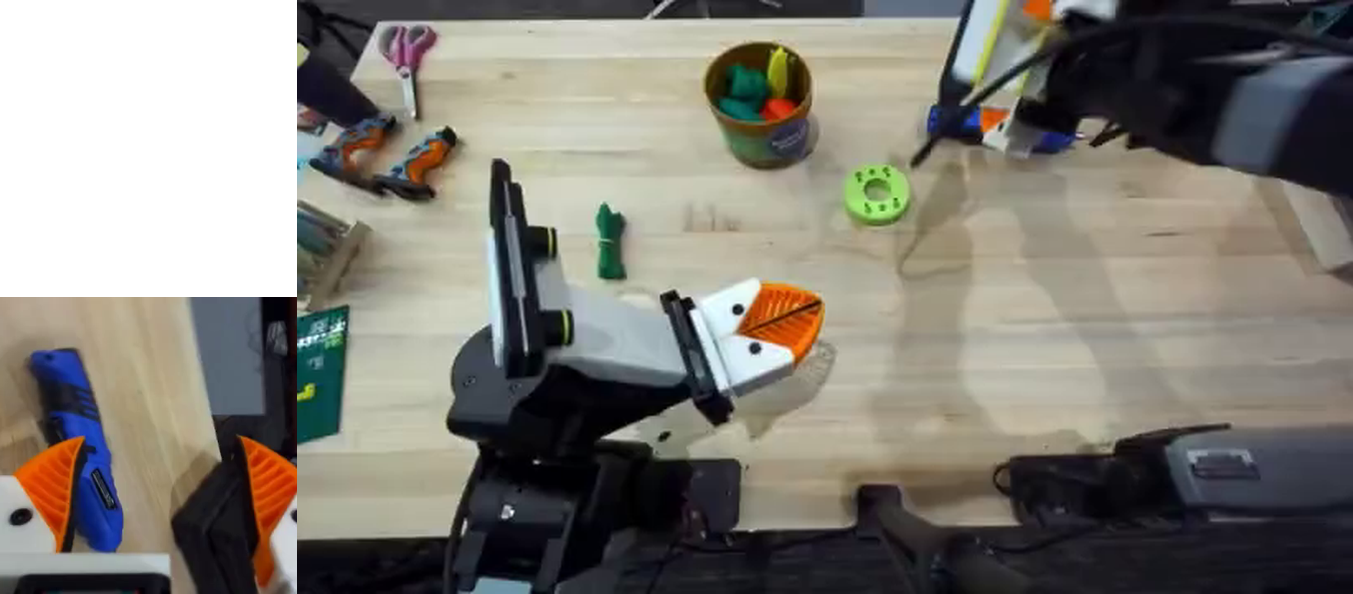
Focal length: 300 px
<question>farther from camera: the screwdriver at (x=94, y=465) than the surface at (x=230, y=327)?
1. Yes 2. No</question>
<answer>2</answer>
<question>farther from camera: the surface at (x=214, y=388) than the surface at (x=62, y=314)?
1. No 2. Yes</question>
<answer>2</answer>
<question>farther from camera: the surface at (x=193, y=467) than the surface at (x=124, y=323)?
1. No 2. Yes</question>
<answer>2</answer>
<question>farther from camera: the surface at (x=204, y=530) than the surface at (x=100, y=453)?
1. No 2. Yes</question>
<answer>2</answer>
